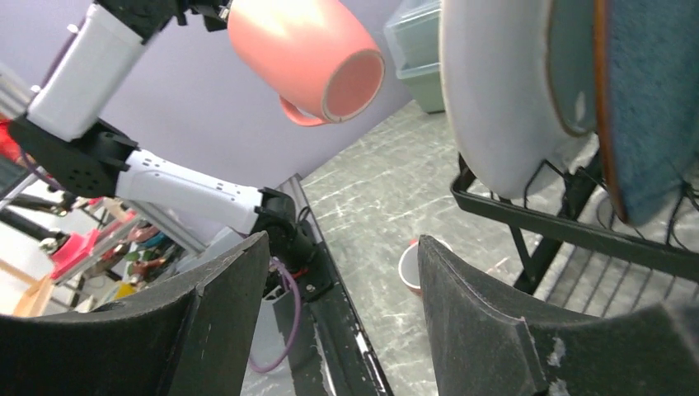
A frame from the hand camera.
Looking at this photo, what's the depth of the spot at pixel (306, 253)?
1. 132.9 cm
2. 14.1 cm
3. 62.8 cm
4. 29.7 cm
3
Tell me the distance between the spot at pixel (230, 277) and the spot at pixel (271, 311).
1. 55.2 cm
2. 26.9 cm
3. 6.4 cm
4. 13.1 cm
1
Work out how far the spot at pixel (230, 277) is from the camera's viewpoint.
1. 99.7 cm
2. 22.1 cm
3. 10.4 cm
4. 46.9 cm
3
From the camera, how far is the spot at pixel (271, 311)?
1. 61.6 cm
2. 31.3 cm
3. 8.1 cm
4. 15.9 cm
1
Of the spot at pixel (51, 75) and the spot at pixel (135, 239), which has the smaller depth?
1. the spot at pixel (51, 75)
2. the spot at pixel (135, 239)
1
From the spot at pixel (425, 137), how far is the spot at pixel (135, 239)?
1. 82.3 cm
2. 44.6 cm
1
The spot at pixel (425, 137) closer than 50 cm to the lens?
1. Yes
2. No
2
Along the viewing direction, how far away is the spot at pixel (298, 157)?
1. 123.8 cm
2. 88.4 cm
2
